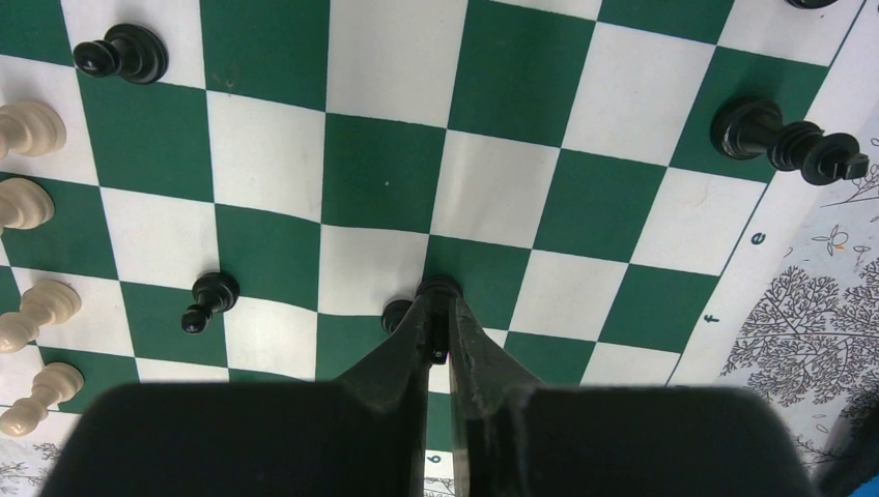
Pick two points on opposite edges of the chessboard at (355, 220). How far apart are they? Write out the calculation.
True span ≈ 26.1 cm
Edges: (51, 220), (800, 220)
Span in pixels = 800 - 51 = 749 px
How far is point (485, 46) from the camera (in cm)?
12.8
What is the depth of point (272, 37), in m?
0.13
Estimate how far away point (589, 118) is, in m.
0.14
